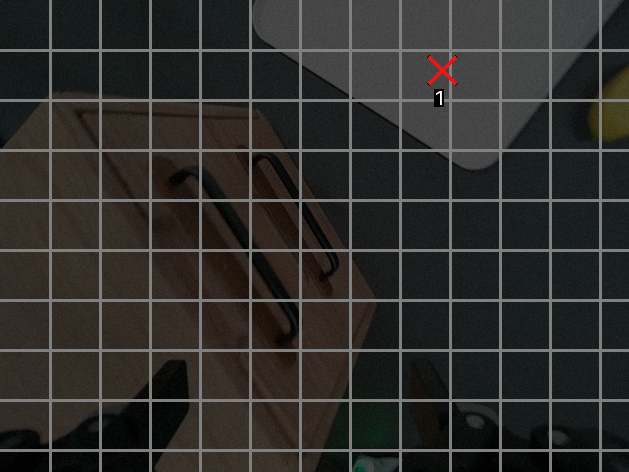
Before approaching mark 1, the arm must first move 161 millimeters to the right and 217 millimeters up.
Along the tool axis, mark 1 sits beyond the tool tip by 343 millimeters.
